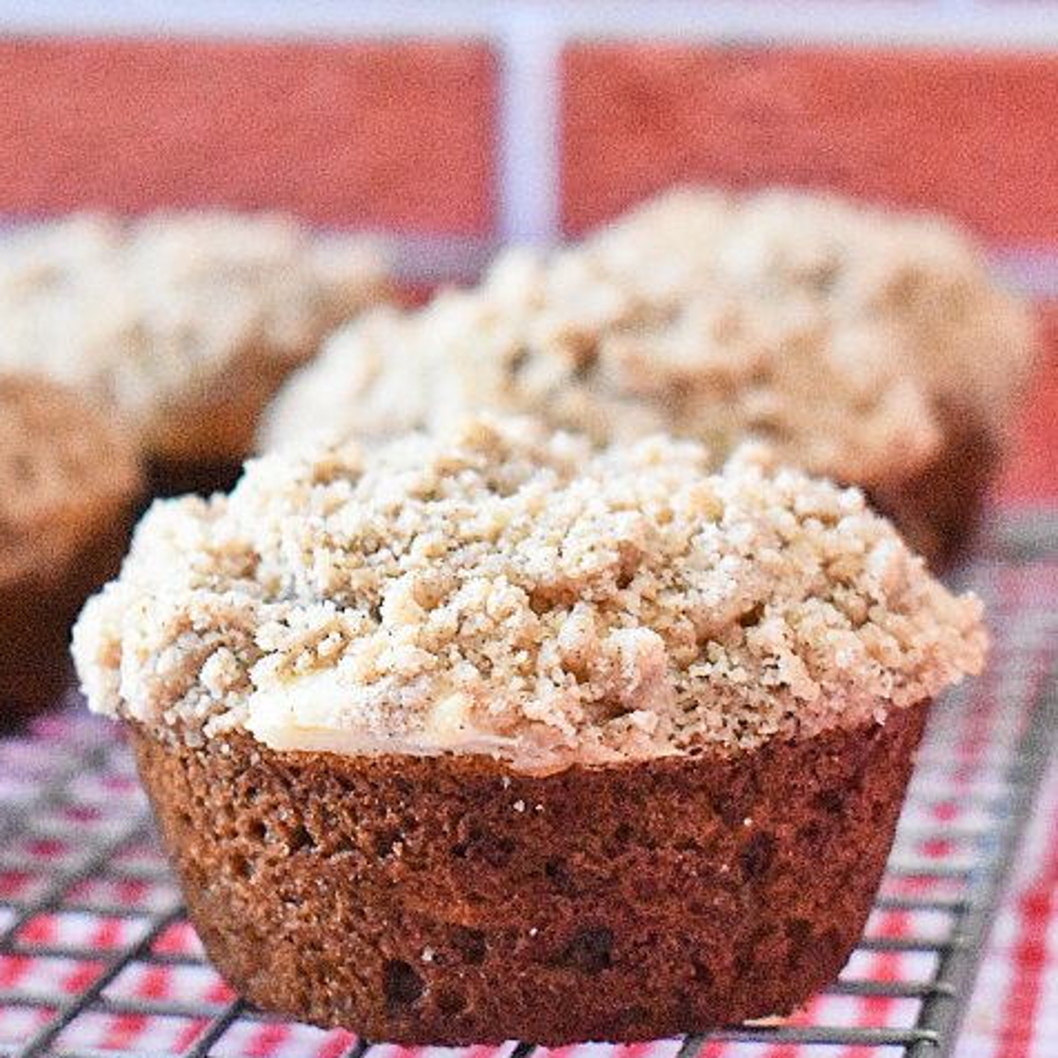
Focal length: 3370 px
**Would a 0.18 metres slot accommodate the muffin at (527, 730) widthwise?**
yes

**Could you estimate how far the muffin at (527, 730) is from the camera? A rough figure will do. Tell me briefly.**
Approximately 0.28 metres.

